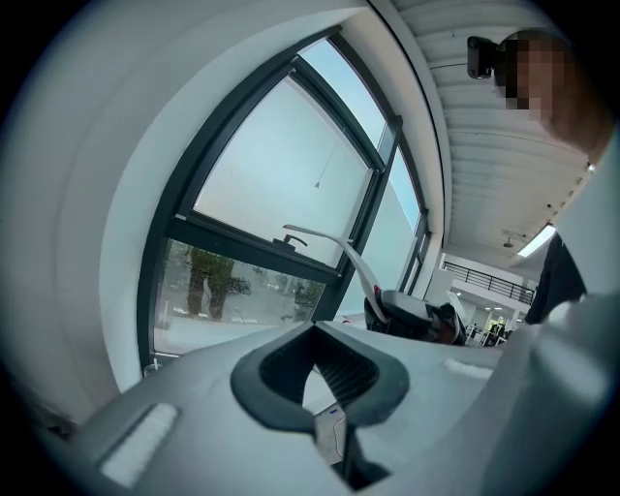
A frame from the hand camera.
Give the depth of pixel (269, 211) relative to the camera. No need to be exact.
Answer: about 59 centimeters
Work out how far pixel (410, 216) is from the camera's viewpoint. No need to be exact.
Answer: about 172 centimeters
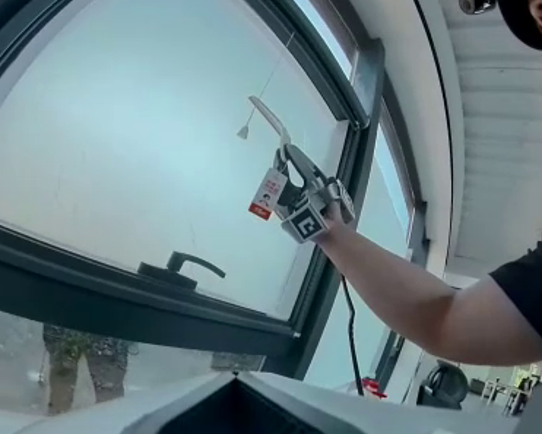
Give the depth of pixel (116, 309) relative to the camera. No need to be exact.
Answer: about 25 centimeters
Work out how far pixel (344, 123) is from the camera's viewpoint. No need to be exact.
Answer: about 81 centimeters
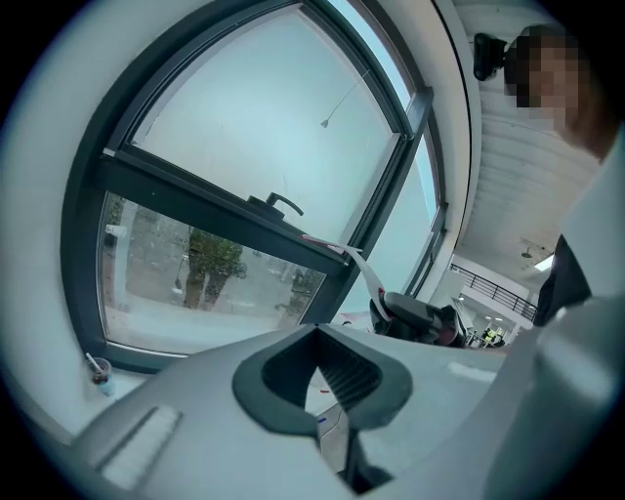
Give the depth of pixel (291, 301) relative to the camera. No need to be exact.
Answer: about 67 centimeters
Work out how far pixel (447, 284) is from the camera's viewpoint. No need to be exact.
Answer: about 211 centimeters
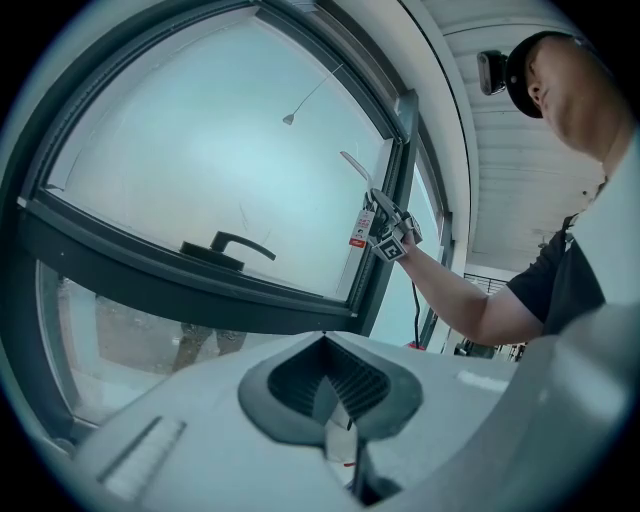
Give the depth of pixel (359, 329) relative to the camera. No need to be exact.
Answer: about 45 centimeters
Work out how far pixel (240, 132) is from the camera's viewpoint. No need to be exact.
Answer: about 24 centimeters
